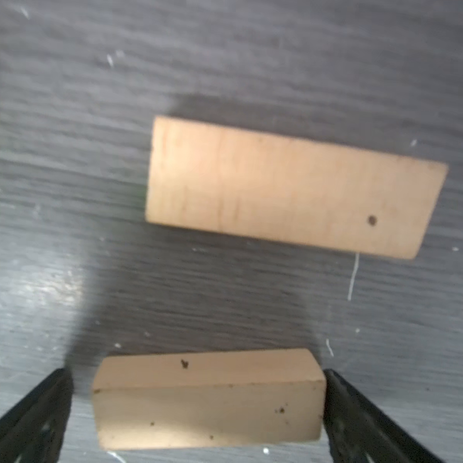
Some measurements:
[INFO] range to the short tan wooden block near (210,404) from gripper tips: 0.015 metres
